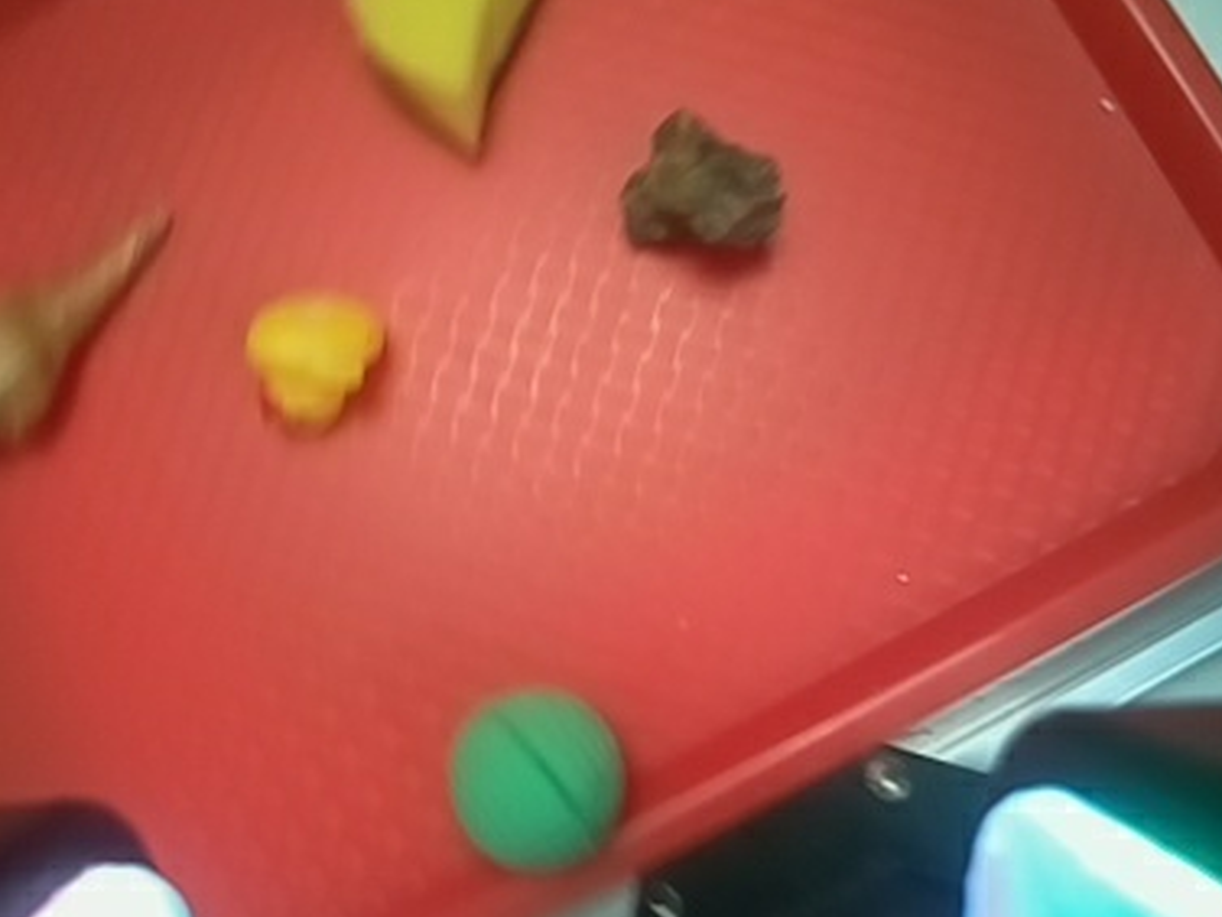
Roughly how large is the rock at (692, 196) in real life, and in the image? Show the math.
True span ≈ 3.6 cm
Opposite edges: (641, 167), (771, 241)
Span in the image = √((771 − 641)² + (241 − 167)²) = 150 px
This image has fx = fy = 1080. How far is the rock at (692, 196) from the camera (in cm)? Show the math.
Distance from the camera = focal length × true span / span in the image = 1080 × 3.6 / 150 = 25.9 cm
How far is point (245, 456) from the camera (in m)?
0.28
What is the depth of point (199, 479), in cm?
28.2
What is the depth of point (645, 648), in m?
0.27
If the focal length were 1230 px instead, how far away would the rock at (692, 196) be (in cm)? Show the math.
Distance from the camera = focal length × true span / span in the image = 1230 × 3.6 / 150 = 29.5 cm
